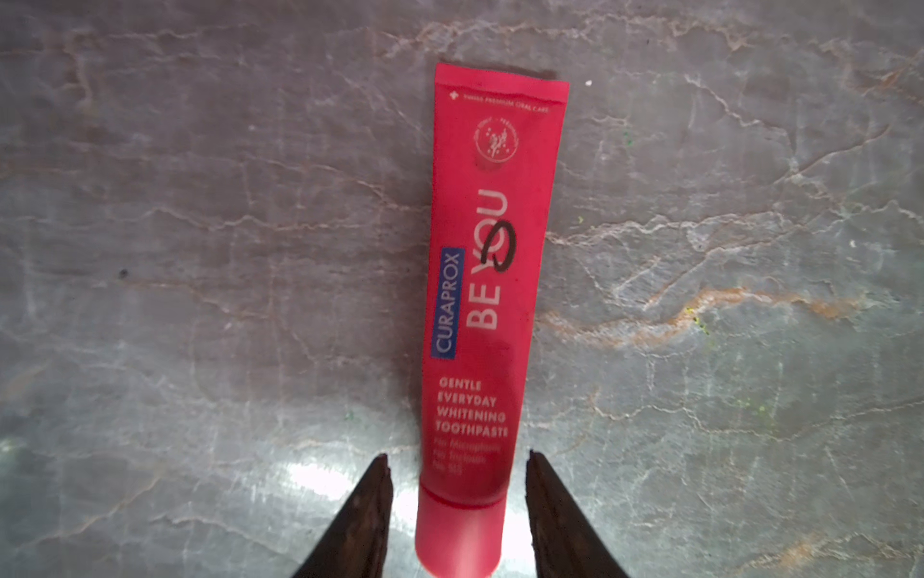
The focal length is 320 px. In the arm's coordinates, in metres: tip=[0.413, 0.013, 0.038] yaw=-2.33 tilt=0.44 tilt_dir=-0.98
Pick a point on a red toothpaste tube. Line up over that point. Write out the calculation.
Red toothpaste tube: pixel (498, 117)
Going straight down, the gripper lands at: (459, 467)
Offset right in the image ≈ 0.015 m
Offset up in the image ≈ 0.102 m
Image right, in the arm's axes = (cos(yaw), sin(yaw)) = (cos(-2.33), sin(-2.33)) = (-0.688, -0.725)
Image up, in the arm's axes = (-sin(yaw), cos(yaw)) = (0.725, -0.688)
Move = offset right × image right + offset up × image up = 0.015 × (-0.688, -0.725) + 0.102 × (0.725, -0.688) = (0.064, -0.081) m
Goal = tip + move = (0.413, 0.013) + (0.064, -0.081) = (0.477, -0.068) m
Distance to move = √(0.064² + (-0.081)²) = 0.103 m
Lined up before moving (within 0.02 m)? 0.103 ≥ 0.02, so no
